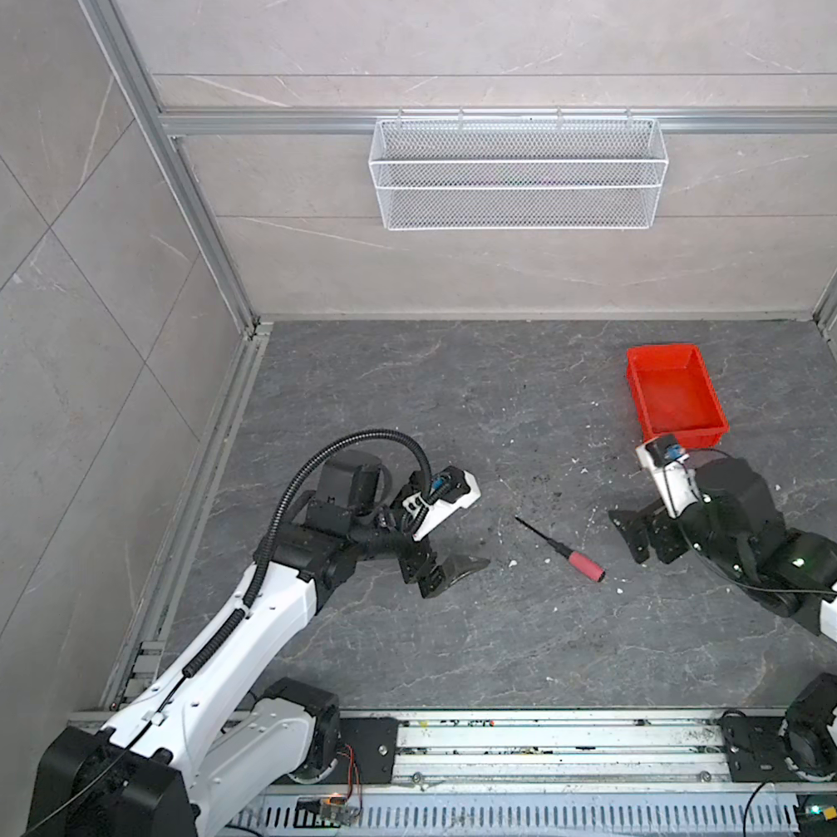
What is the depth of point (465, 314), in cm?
126.6
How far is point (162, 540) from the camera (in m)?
0.98
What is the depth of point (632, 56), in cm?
87.7
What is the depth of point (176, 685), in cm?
44.9
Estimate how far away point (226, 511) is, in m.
0.97
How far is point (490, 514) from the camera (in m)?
0.96
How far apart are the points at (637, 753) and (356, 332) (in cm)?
85.7
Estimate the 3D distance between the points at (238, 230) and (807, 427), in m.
1.08
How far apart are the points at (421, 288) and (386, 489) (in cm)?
61.9
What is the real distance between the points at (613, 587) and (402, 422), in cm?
45.3
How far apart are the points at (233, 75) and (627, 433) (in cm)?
84.3
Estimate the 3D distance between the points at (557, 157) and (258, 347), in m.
0.69
